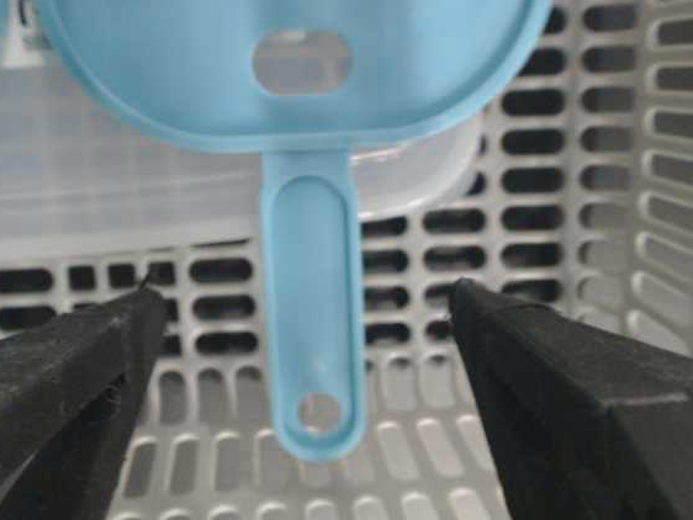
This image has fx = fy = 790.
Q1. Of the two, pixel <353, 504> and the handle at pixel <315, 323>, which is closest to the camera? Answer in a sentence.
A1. The handle at pixel <315, 323> is closer.

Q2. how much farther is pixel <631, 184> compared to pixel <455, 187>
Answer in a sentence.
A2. My estimate is 7.2 centimetres.

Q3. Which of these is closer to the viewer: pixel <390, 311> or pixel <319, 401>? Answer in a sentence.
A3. Pixel <319, 401> is closest.

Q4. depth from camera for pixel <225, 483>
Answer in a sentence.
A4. I'd say 25.9 centimetres.

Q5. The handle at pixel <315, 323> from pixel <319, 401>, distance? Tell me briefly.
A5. Straight line: 2.2 centimetres.

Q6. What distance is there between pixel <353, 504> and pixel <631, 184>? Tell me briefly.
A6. Close to 14.6 centimetres.

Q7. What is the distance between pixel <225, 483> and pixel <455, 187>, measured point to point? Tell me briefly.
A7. roughly 12.8 centimetres

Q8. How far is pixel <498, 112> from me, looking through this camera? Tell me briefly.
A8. About 27.9 centimetres.

